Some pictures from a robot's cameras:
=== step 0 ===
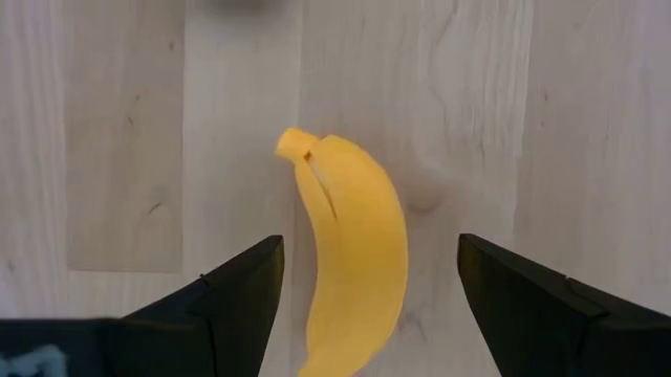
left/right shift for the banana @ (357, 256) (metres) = 0.004 to the left
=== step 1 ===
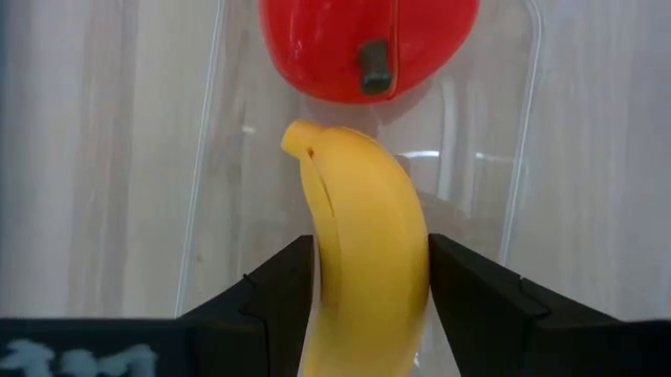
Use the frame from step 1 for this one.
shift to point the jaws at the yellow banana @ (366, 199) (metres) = 0.003 to the left / 0.021 up
